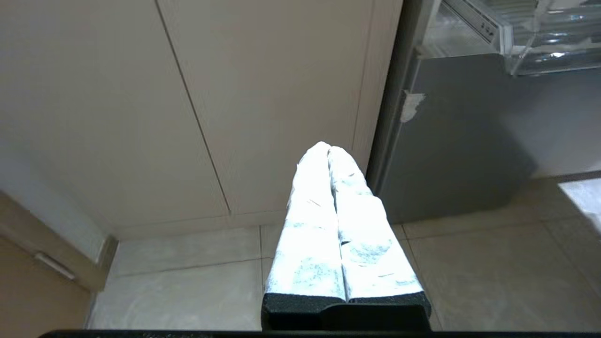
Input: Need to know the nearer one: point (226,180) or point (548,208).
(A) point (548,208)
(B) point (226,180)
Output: B
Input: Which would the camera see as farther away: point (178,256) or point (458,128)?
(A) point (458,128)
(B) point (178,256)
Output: B
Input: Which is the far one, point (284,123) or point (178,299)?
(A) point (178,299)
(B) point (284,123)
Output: A
